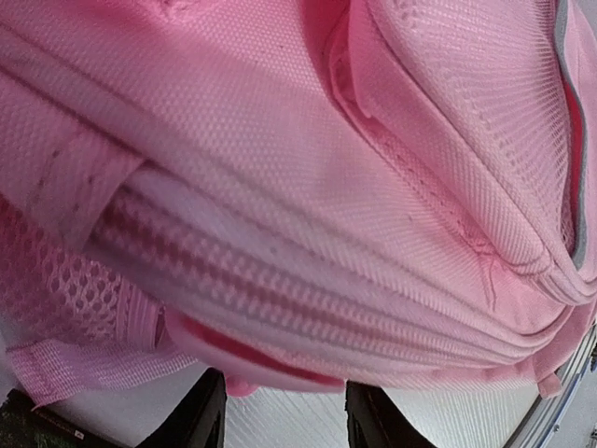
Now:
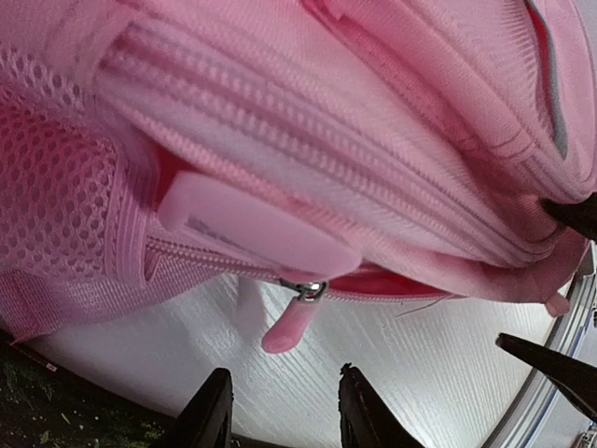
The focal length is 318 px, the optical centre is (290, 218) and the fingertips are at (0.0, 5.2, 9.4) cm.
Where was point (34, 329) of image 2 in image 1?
[52, 395]
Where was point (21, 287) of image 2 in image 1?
[38, 358]
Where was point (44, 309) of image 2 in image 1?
[61, 377]
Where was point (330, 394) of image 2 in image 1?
out of view
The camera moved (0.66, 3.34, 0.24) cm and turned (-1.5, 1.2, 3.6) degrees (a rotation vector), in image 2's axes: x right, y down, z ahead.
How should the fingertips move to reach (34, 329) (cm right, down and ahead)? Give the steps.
In image 1: (52, 395)
Lens distortion: too large to triangulate
Depth by eye ≈ 8.4 cm
Right of the camera ≈ -9.3 cm
Down from the camera ≈ 4.0 cm
Offset = (right, down, depth) − fingertips = (-9.3, 4.0, 8.4) − (0.0, 5.2, 9.4) = (-9.3, -1.2, -1.0) cm
Is that point where the fingertips would close? no
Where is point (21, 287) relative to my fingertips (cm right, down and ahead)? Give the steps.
In image 1: (38, 358)
Lens distortion: too large to triangulate
Depth by eye ≈ 8.3 cm
Right of the camera ≈ -9.5 cm
Down from the camera ≈ 2.4 cm
Offset = (right, down, depth) − fingertips = (-9.5, 2.4, 8.3) − (0.0, 5.2, 9.4) = (-9.5, -2.8, -1.1) cm
Is that point where the fingertips would close? no
